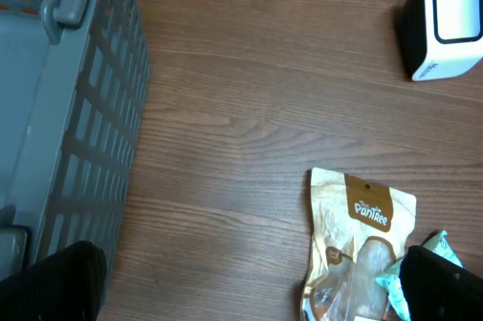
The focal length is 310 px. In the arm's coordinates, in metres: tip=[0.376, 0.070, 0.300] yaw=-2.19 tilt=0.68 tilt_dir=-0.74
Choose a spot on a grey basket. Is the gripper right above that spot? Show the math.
Grey basket: pixel (31, 168)
Spot straight below the gripper: (224, 229)
Error right in the picture ~ -0.092 m
Error up in the picture ~ 0.033 m
Picture right, in the arm's axes = (cos(yaw), sin(yaw)) = (cos(-2.19), sin(-2.19)) = (-0.580, -0.814)
Picture up, in the arm's axes = (-sin(yaw), cos(yaw)) = (0.814, -0.580)
Move = error right * picture right + error up * picture up = -0.092 * (-0.580, -0.814) + 0.033 * (0.814, -0.580) = (0.080, 0.056) m
Target = tip + move = (0.376, 0.070) + (0.080, 0.056) = (0.456, 0.126) m
Distance to move = sqrt(0.080**2 + 0.056**2) = 0.098 m
Lined up (within 0.02 m)? 0.098 >= 0.02, so no
